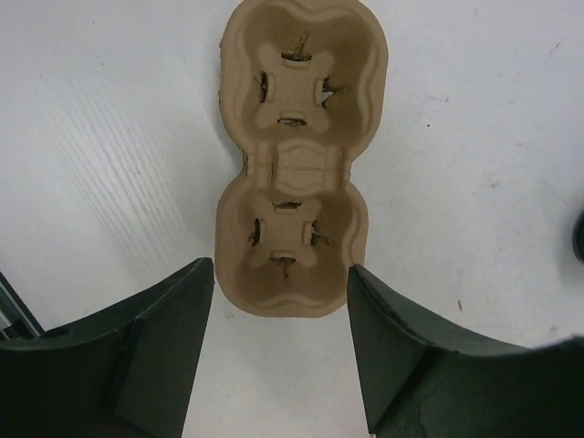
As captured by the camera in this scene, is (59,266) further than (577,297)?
No

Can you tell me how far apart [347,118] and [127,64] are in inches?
6.57

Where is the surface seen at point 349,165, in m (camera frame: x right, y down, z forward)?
(0.040, -0.039, 0.245)

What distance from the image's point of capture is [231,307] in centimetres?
32.0

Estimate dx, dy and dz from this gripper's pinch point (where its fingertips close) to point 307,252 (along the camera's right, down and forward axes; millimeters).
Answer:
(20, 7, 144)

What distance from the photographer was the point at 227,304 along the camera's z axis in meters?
0.32

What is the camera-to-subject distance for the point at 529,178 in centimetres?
34.7

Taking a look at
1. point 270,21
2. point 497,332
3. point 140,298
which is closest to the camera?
point 140,298

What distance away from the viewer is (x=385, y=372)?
84mm

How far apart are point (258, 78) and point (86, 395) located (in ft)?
0.76

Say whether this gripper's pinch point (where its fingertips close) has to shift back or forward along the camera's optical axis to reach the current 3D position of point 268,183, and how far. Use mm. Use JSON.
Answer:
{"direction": "forward", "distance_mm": 93}

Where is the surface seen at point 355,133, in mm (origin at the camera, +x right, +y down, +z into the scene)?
(44, -61, 244)

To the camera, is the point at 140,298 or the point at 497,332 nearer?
the point at 140,298

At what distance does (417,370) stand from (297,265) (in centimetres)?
23.0

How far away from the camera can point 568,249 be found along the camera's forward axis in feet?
1.23

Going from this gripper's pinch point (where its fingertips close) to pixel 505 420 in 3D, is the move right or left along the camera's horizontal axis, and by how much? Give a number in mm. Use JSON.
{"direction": "right", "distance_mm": 31}

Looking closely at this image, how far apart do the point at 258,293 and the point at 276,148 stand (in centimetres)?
10.4

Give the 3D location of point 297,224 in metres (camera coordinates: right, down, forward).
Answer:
(0.006, 0.001, 0.290)

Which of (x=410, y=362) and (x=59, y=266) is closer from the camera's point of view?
(x=410, y=362)

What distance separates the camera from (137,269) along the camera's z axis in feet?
0.97

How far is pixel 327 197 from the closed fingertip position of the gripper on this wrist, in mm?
125

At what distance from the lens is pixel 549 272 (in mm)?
377

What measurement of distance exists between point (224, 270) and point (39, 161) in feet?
0.54

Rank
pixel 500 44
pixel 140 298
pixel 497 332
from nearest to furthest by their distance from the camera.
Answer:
pixel 140 298, pixel 500 44, pixel 497 332

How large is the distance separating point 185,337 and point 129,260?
20.7 cm

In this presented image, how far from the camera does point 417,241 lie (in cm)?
34.0

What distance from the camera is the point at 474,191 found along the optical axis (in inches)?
13.34
